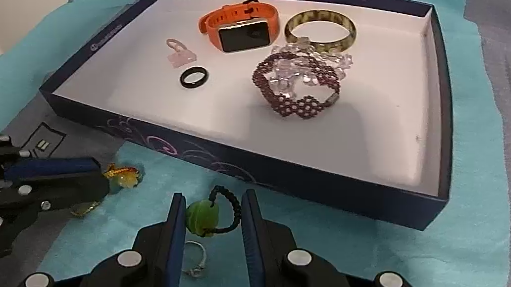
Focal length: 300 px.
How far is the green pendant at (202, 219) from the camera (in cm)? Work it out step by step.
Physical size ≈ 1.5 cm
Opposite edges: (202, 200), (202, 236)
Size in the image = 236 - 200 = 36 px
Distance = focal length · physical size / size in the image = 300 · 1.5 / 36 = 12.5 cm
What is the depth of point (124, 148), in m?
0.208
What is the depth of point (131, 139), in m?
0.202
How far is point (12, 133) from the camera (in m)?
0.260
